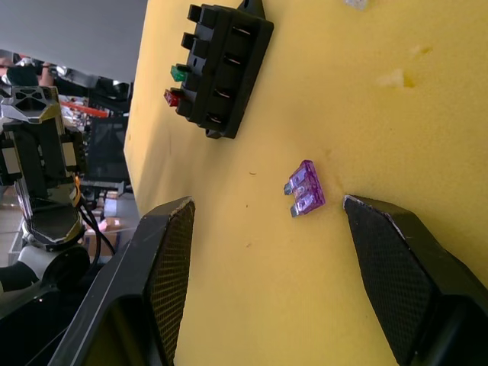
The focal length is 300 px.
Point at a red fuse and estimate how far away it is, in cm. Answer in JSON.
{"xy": [170, 97], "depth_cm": 17.1}
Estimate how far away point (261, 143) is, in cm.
15.0
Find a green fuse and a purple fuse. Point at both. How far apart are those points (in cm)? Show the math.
Green fuse: at (180, 74), depth ≈ 16.4 cm
Purple fuse: at (304, 187), depth ≈ 11.5 cm
Offset across the image ≈ 8.4 cm
Depth offset = 16.4 − 11.5 = 4.9 cm
Straight-line distance = √(offset across the image² + depth offset²) = √(8.4² + 4.9²) = 9.7 cm
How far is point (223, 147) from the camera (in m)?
0.186
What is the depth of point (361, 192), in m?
0.095
